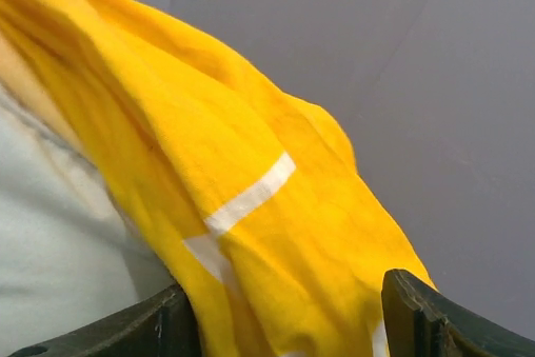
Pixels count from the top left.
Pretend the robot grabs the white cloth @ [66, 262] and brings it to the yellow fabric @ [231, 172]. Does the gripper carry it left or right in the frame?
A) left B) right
B) right
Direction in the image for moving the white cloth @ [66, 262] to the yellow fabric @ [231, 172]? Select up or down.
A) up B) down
A) up
